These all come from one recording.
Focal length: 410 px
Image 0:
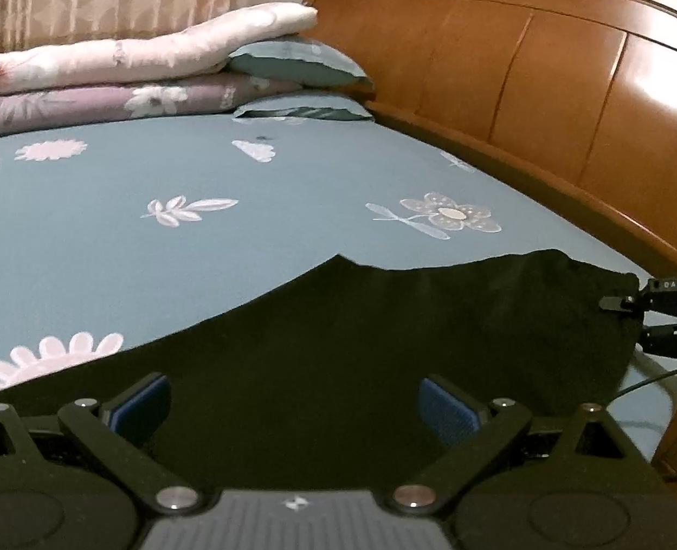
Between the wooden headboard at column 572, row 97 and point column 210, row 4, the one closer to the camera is the wooden headboard at column 572, row 97.
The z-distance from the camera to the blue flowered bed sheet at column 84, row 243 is 0.369 meters.
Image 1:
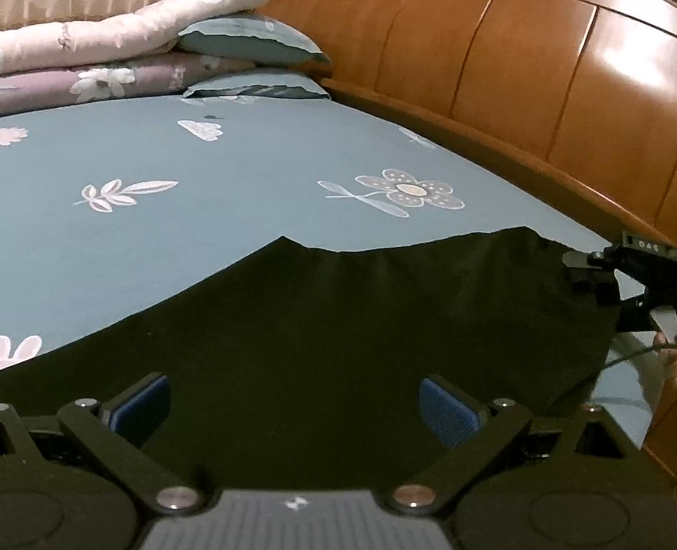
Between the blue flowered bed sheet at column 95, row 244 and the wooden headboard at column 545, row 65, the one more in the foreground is the blue flowered bed sheet.
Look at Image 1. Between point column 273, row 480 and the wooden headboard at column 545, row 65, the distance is 0.873 meters.
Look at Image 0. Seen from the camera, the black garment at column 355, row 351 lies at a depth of 0.306 meters.
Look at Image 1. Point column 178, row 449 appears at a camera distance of 0.181 meters.
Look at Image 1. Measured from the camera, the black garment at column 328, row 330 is 0.282 meters away.
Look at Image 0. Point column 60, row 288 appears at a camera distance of 0.303 meters.
